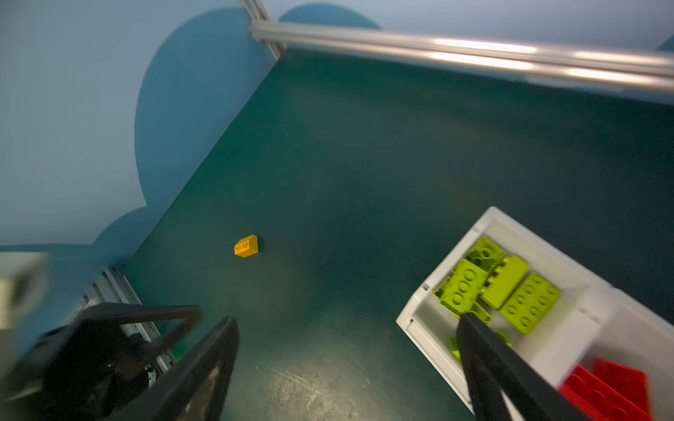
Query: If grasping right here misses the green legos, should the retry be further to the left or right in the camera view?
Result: Right
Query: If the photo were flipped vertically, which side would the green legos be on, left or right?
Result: Right
